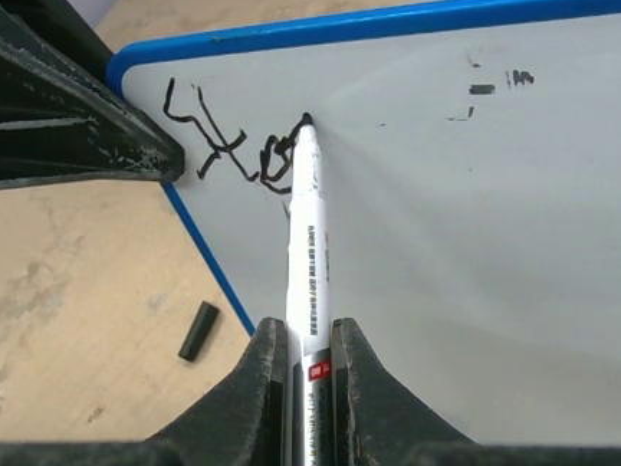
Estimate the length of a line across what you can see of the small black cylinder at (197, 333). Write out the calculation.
True size: about 3.9 cm
Opposite edges: (185, 358), (212, 305)
Size in pixels = sqrt((212 - 185)^2 + (358 - 305)^2) = 59 px
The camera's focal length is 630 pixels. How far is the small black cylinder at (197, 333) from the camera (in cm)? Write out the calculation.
Depth = focal length * true size / size in pixels = 630 * 3.9 / 59 = 41.6 cm
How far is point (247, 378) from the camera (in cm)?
10.4
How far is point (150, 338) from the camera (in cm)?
43.8
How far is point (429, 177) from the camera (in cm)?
18.1
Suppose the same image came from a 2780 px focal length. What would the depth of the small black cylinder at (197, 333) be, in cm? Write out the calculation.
Depth = focal length * true size / size in pixels = 2780 * 3.9 / 59 = 183.8 cm
